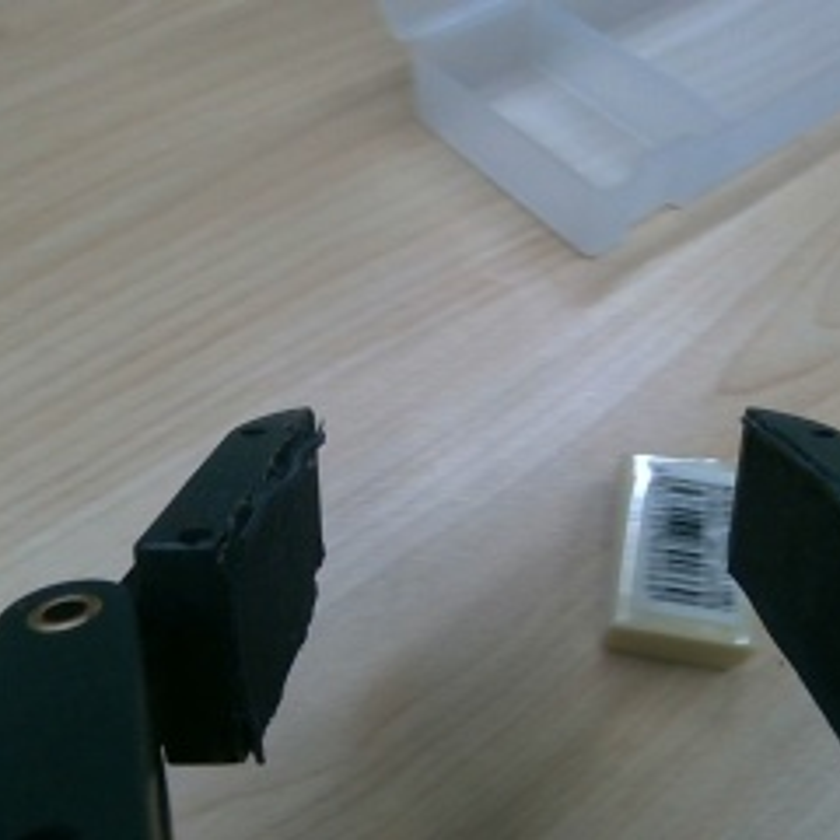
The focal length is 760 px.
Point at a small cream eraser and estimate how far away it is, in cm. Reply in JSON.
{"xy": [684, 617], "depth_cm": 12.0}
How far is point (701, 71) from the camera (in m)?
0.214
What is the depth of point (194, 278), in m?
0.173
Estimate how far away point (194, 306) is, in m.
0.169
